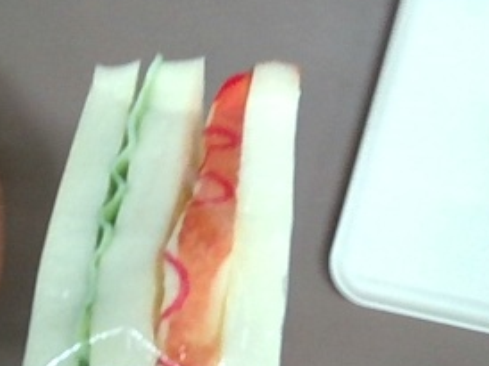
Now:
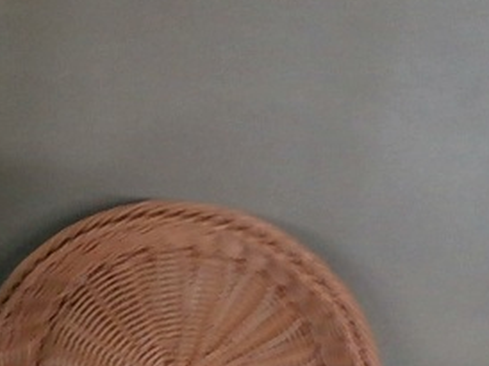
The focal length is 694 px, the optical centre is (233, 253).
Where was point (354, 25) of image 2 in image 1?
out of view
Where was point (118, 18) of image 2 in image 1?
out of view
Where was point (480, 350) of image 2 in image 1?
hidden
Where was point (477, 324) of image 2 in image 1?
hidden
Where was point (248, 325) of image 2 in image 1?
out of view
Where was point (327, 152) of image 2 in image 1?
out of view
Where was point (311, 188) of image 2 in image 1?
out of view
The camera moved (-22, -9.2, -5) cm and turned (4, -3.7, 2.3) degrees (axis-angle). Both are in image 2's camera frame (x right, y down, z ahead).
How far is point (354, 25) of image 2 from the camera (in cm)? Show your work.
Match in image 1: out of view, so can't triangulate
Depth by eye ≈ 48.7 cm
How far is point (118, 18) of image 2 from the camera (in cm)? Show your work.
Match in image 1: out of view, so can't triangulate
Depth by eye ≈ 49.1 cm
